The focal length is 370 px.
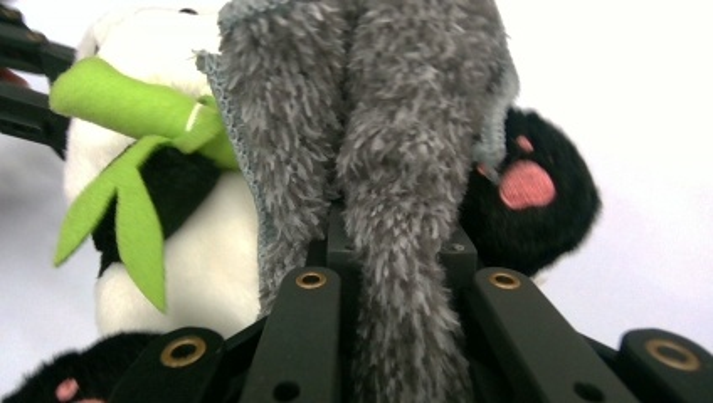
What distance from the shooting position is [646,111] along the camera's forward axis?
0.211m

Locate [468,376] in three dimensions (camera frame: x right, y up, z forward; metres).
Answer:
(0.021, -0.033, 0.069)

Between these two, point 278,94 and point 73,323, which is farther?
point 73,323

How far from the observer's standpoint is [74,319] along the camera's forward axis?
0.695 feet

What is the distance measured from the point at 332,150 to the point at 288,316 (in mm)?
45

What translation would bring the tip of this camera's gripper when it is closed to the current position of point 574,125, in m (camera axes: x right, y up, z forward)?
(0.120, 0.052, 0.102)

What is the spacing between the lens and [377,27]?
0.086 m

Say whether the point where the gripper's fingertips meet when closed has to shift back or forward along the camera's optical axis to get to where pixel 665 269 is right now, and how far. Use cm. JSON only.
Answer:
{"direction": "forward", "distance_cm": 6.2}

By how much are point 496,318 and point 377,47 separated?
64 mm

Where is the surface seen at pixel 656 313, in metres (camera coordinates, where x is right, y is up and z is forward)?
(0.140, -0.052, 0.168)

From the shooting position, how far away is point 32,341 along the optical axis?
0.210 metres

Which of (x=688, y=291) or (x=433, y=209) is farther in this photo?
(x=688, y=291)

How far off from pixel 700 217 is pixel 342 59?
203 millimetres

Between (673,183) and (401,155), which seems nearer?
(401,155)

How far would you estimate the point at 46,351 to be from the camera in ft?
0.674

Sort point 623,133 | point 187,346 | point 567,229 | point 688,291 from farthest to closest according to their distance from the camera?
1. point 623,133
2. point 688,291
3. point 567,229
4. point 187,346

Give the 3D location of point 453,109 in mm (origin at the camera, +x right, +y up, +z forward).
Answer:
(22, 21, 83)

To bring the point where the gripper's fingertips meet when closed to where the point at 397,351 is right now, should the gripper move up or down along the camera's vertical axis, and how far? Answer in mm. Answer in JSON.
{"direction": "down", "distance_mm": 22}

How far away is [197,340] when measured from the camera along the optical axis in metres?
0.060

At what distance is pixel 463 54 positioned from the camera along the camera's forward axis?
84 mm

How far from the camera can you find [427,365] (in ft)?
0.220

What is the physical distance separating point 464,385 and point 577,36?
26.3 centimetres

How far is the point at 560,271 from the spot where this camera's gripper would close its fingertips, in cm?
12.1

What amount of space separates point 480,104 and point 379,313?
0.053 metres

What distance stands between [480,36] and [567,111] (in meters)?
0.168

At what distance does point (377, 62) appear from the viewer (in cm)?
8.6

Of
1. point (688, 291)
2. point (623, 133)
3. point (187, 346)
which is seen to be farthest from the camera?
point (623, 133)
